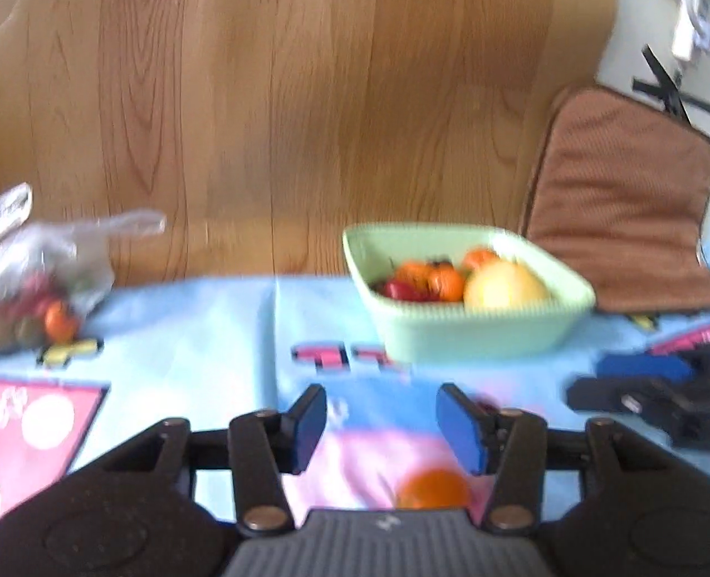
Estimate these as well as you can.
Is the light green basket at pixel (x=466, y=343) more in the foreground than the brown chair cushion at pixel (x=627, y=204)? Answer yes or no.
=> Yes
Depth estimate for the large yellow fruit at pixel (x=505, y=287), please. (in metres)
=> 0.269 m
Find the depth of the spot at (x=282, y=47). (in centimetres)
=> 32.5 cm
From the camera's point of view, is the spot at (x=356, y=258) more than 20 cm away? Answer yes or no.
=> Yes
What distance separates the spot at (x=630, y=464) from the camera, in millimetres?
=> 70 mm
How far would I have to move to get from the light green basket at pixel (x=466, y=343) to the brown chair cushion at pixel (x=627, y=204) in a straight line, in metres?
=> 0.373 m
